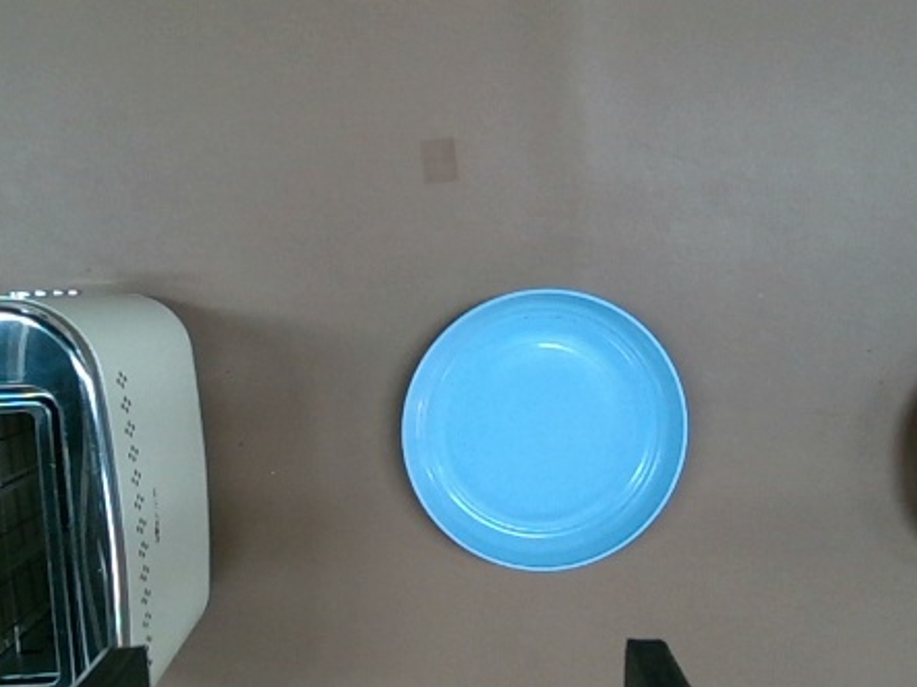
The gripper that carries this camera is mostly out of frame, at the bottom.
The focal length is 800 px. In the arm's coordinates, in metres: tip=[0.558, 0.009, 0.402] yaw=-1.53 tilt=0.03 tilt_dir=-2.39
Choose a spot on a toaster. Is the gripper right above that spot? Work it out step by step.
Toaster: pixel (137, 474)
Spot straight below the gripper: (417, 386)
Gap right in the picture ≈ -0.149 m
Gap up in the picture ≈ -0.026 m
Picture right, in the arm's axes = (cos(yaw), sin(yaw)) = (cos(-1.53), sin(-1.53)) = (0.041, -0.999)
Picture up, in the arm's axes = (-sin(yaw), cos(yaw)) = (0.999, 0.041)
Move = gap right * picture right + gap up * picture up = -0.149 * (0.041, -0.999) + (-0.026) * (0.999, 0.041) = (-0.032, 0.148) m
New position = tip + move = (0.558, 0.009) + (-0.032, 0.148) = (0.526, 0.157) m
Length of the move = sqrt((-0.032)^2 + 0.148^2) = 0.151 m
Lined up (within 0.02 m)? 0.151 >= 0.02, so no
